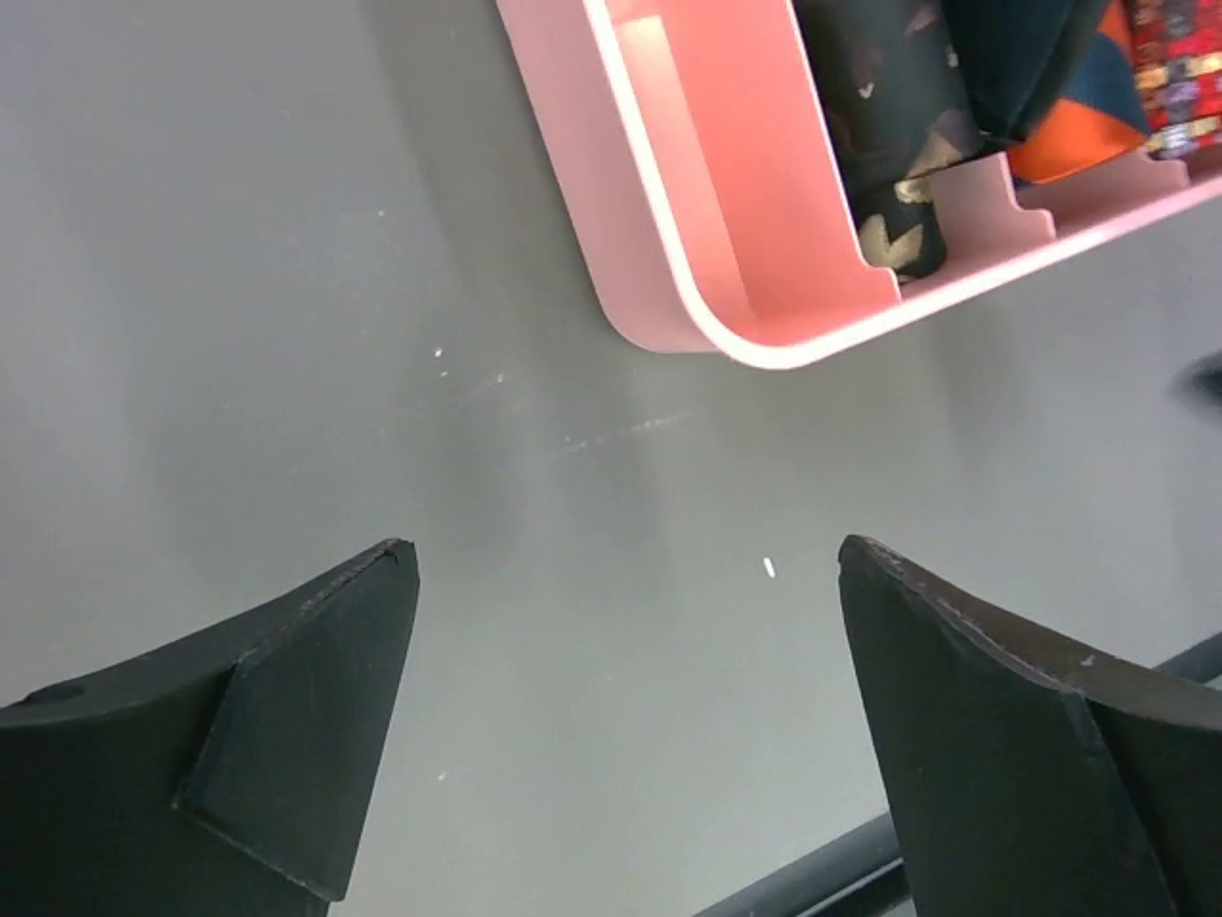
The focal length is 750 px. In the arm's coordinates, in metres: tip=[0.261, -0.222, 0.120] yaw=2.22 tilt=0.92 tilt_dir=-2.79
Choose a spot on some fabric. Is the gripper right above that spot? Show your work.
Fabric: at (1093, 125)
Going straight down, the gripper lands at: (516, 515)
Offset right in the image ≈ 0.160 m
Offset up in the image ≈ 0.120 m
Image right, in the arm's axes = (cos(yaw), sin(yaw)) = (cos(2.22), sin(2.22)) = (-0.605, 0.797)
Image up, in the arm's axes = (-sin(yaw), cos(yaw)) = (-0.797, -0.605)
Move = offset right × image right + offset up × image up = 0.160 × (-0.605, 0.797) + 0.120 × (-0.797, -0.605) = (-0.192, 0.055) m
Goal = tip + move = (0.261, -0.222) + (-0.192, 0.055) = (0.069, -0.167) m
Length of the move = √((-0.192)² + 0.055²) = 0.200 m
Lined up (within 0.02 m)? 0.200 ≥ 0.02, so no
